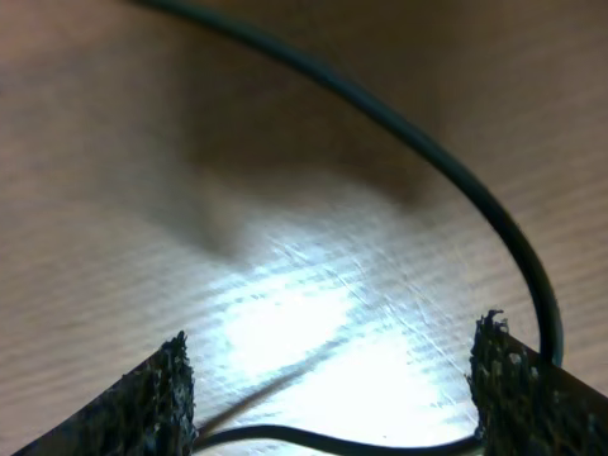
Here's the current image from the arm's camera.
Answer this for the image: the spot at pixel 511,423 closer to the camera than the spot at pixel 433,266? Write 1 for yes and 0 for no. 1
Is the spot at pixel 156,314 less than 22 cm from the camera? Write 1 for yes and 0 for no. 1
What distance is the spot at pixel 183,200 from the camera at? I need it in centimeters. 13.2 cm
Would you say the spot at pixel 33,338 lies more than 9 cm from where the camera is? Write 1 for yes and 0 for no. 1
